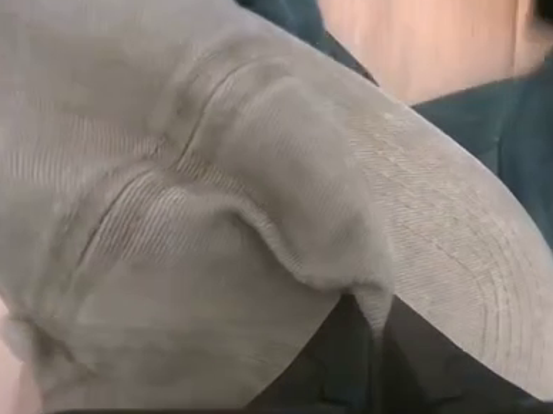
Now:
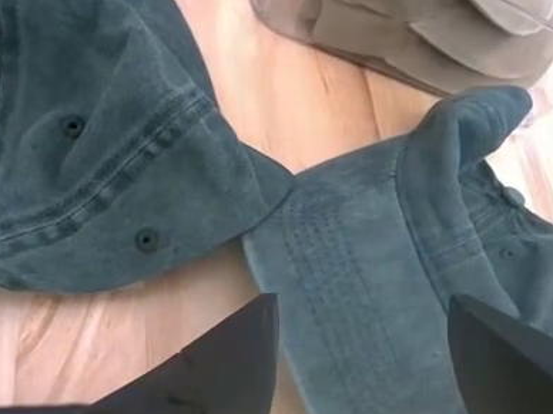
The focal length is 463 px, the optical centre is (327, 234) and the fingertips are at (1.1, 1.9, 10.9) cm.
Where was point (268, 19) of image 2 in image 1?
out of view
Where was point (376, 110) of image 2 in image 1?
[519, 12]
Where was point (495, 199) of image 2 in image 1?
out of view
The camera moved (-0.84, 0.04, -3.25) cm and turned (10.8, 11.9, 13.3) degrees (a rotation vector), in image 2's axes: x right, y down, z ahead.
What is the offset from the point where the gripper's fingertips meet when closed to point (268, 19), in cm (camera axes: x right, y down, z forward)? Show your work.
In image 1: out of view, so can't triangulate
Depth ≈ 29.4 cm
Right of the camera ≈ -3.8 cm
Down from the camera ≈ -13.8 cm
From the fingertips = (right, down, depth) - fingertips = (-3.8, -13.8, 29.4) - (1.1, 1.9, 10.9) = (-4.9, -15.7, 18.5) cm
Between the fingers? no
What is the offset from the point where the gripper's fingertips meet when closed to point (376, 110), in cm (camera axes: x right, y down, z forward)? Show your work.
In image 1: (519, 12)
Lens distortion: small, but the shift is too small to rely on once the turn is undone
Depth ≈ 30.3 cm
Right of the camera = (x - centre x) × depth / focal length = (376 - 327) × 30.3 / 463 = 3.2 cm
Down from the camera = (y - centre y) × depth / focal length = (110 - 234) × 30.3 / 463 = -8.1 cm
From the fingertips = (right, down, depth) - fingertips = (3.2, -8.1, 30.3) - (1.1, 1.9, 10.9) = (2.1, -10.0, 19.4) cm
Between the fingers? no
